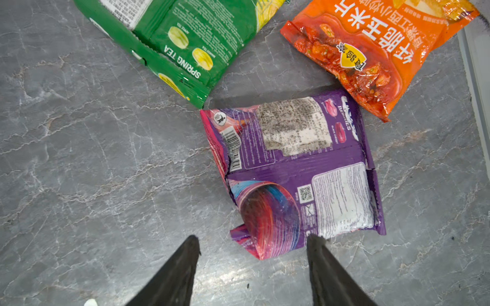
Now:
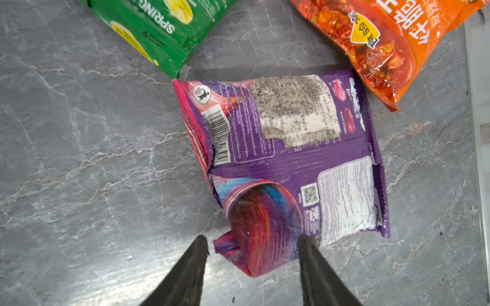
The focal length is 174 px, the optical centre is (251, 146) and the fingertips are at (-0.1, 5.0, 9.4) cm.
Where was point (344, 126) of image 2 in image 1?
[335, 137]
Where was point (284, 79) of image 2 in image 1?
[283, 102]
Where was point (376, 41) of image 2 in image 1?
[363, 64]
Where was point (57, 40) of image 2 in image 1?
[123, 87]
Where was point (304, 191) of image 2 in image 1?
[300, 191]
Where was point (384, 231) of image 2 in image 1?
[379, 228]
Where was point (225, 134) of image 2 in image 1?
[237, 147]
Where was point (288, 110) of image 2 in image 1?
[285, 127]
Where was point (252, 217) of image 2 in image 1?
[258, 211]
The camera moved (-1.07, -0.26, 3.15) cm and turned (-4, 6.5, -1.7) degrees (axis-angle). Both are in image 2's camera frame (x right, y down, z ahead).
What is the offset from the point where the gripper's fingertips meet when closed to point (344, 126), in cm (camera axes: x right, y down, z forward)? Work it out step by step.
Same point in image 1: (335, 137)
Lens distortion: small
Corrected for the turn = (335, 137) rotated by (4, -6.5, 1.7) degrees = (313, 128)
Disparity in x = 313 − 344 = -31 px
Pixels from centre = 313 − 251 = 62 px
Depth = (focal length × move right − pixels from centre × move ahead) ÷ disparity = (174 × (-1.07) − 62 × 3.15) ÷ (-31) = (-186.18 − 195.3) ÷ (-31) = -381.48 ÷ (-31) = 12.3 cm
Right of the camera = (x − centre x) × depth ÷ focal length = (344 − 251) × 12.3 ÷ 174 = 6.6 cm
Down from the camera = (y − centre y) × depth ÷ focal length = (126 − 146) × 12.3 ÷ 174 = -1.4 cm
From the fingertips = (right, down, depth) − fingertips = (6.6, -1.4, 12.3) − (-0.1, 5.0, 9.4) = (6.7, -6.4, 2.9) cm
Between the fingers? no
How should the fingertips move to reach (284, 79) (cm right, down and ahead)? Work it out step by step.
Same point in image 1: (283, 102)
Lens distortion: small
Corrected for the turn = (283, 102) rotated by (4, -6.5, 1.7) degrees = (265, 90)
Disparity in x = 265 − 284 = -19 px
Pixels from centre = 265 − 251 = 14 px
Depth = (focal length × move right − pixels from centre × move ahead) ÷ disparity = (174 × (-1.07) − 14 × 3.15) ÷ (-19) = (-186.18 − 44.1) ÷ (-19) = -230.28 ÷ (-19) = 12.1 cm
Right of the camera ≈ 2.3 cm
Down from the camera ≈ -4.4 cm
From the fingertips = (right, down, depth) − fingertips = (2.3, -4.4, 12.1) − (-0.1, 5.0, 9.4) = (2.4, -9.4, 2.7) cm
Between the fingers? no
